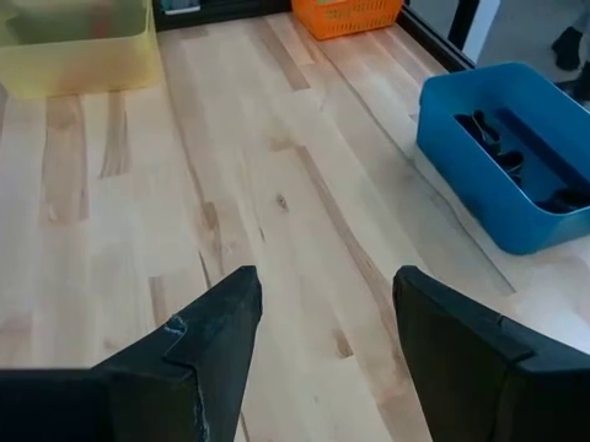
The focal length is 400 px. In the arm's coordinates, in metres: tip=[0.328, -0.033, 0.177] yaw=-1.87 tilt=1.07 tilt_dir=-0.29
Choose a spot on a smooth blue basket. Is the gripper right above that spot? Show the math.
Smooth blue basket: at (580, 151)
Going straight down, the gripper lands at: (316, 440)
Gap right in the image ≈ 0.255 m
Gap up in the image ≈ 0.233 m
Image right, in the arm's axes = (cos(yaw), sin(yaw)) = (cos(-1.87), sin(-1.87)) = (-0.295, -0.956)
Image up, in the arm's axes = (-sin(yaw), cos(yaw)) = (0.956, -0.295)
Move = gap right * image right + gap up * image up = 0.255 * (-0.295, -0.956) + 0.233 * (0.956, -0.295) = (0.148, -0.313) m
New position = tip + move = (0.328, -0.033) + (0.148, -0.313) = (0.476, -0.346) m
Distance to move = sqrt(0.148^2 + (-0.313)^2) = 0.346 m
Lined up (within 0.02 m)? 0.346 >= 0.02, so no
